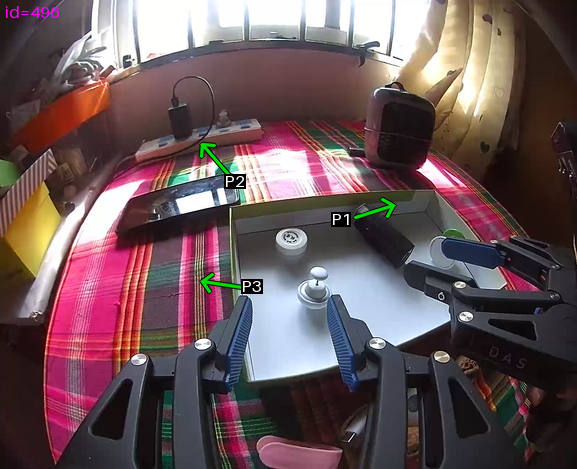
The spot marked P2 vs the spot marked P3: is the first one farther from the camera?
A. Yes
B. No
A
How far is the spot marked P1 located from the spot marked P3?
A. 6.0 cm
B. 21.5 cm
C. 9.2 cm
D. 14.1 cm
B
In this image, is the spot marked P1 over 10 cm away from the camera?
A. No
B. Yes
B
